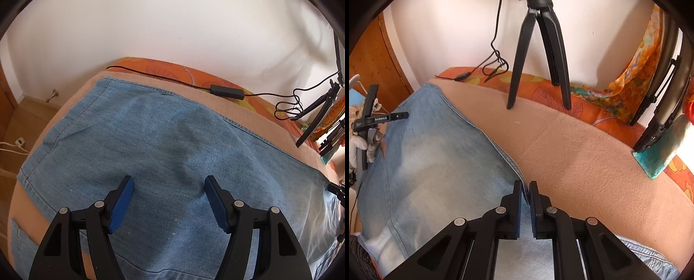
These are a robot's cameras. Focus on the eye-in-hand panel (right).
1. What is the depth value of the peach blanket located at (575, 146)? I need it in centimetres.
approx. 16cm
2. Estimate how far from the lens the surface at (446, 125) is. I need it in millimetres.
approx. 207mm
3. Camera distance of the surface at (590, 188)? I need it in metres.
approx. 0.13m
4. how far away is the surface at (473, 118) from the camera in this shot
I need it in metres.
approx. 0.21m
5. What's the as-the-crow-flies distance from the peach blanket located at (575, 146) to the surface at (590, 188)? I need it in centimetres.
approx. 6cm
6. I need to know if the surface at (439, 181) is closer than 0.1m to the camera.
nope
